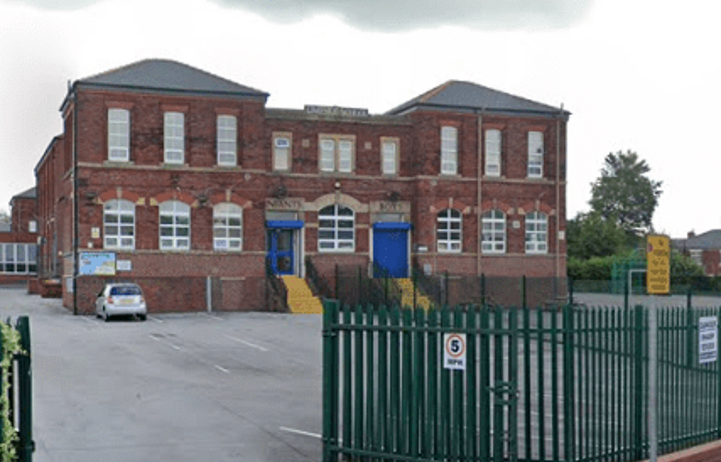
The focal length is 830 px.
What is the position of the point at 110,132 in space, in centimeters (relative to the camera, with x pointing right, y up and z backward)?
(-1064, 420, -3494)

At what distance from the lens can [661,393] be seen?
9.48 meters

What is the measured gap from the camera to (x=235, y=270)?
36.8 metres

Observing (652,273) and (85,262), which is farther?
(85,262)

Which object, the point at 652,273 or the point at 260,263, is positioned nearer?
the point at 652,273

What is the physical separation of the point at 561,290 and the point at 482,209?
18.5 feet

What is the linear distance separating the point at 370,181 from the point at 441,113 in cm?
492

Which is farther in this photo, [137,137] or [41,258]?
[41,258]

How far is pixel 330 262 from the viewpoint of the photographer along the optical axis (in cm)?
4005

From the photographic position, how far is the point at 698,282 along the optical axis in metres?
50.7

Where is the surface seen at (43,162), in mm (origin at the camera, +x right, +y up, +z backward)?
(-21525, 4646, -55297)

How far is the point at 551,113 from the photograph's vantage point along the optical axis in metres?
44.2

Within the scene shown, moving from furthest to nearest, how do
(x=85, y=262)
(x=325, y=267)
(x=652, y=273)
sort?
1. (x=325, y=267)
2. (x=85, y=262)
3. (x=652, y=273)

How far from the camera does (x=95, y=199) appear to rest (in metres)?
34.3

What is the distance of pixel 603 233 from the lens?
65248 mm

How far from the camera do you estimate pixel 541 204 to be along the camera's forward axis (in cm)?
4426

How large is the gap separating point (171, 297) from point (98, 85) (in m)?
9.48

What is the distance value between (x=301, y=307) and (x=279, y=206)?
17.9 feet

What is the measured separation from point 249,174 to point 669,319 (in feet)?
95.5

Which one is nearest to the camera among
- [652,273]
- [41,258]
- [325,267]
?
[652,273]

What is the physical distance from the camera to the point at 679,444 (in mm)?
9659

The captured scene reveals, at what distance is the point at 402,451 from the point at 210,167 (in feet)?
95.6

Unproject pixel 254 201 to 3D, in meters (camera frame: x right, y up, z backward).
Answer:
(-4.84, 1.34, -37.48)
